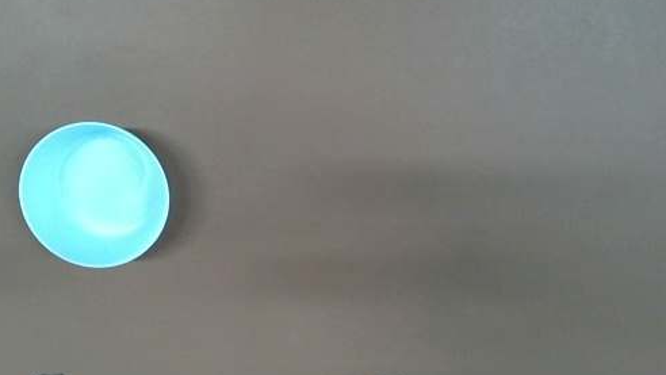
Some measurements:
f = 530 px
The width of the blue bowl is 4.7 in.
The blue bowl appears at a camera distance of 18.0 in.
